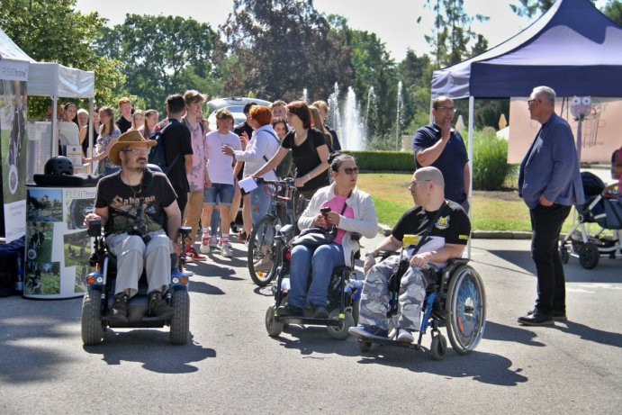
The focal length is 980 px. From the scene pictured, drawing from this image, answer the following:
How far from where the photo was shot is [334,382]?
630cm

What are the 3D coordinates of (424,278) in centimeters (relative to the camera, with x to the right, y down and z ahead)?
(81, 51, 700)

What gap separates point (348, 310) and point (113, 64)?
27.4 meters

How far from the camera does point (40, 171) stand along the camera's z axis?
15.1 m

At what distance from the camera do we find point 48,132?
1595 centimetres

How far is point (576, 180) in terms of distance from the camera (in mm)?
8703

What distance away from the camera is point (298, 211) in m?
10.5

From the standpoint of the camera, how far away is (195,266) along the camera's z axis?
38.7ft

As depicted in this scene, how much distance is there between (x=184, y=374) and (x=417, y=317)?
1.67m

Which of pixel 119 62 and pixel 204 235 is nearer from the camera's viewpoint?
pixel 204 235

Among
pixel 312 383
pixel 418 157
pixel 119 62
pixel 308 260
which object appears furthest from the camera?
pixel 119 62

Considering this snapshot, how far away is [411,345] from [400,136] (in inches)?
2242

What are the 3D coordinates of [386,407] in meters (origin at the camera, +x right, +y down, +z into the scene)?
(0.44, 1.16, 5.71)

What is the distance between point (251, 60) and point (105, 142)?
175 ft

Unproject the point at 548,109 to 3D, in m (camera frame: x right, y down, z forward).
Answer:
(2.11, -0.87, 8.70)

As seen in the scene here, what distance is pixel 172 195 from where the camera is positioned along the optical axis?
7.82 metres

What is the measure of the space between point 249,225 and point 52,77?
4.31 metres

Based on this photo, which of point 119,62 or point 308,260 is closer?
point 308,260

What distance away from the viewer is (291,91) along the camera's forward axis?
221 feet

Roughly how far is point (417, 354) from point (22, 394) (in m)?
2.87

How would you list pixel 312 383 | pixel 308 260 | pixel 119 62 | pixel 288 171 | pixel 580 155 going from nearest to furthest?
pixel 312 383 < pixel 308 260 < pixel 288 171 < pixel 580 155 < pixel 119 62

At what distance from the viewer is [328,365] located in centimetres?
682

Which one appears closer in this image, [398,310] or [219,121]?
[398,310]
